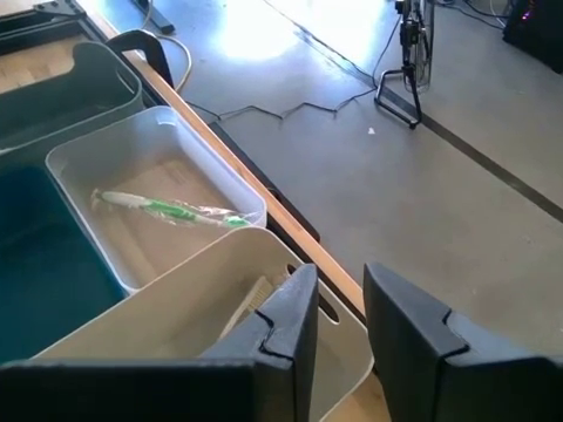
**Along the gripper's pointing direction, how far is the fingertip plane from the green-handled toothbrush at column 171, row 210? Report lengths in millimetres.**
242

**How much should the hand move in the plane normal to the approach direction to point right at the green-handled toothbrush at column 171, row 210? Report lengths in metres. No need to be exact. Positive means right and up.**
[-0.14, -0.07]

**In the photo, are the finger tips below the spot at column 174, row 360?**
no

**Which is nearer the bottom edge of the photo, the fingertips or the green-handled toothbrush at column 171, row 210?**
the fingertips

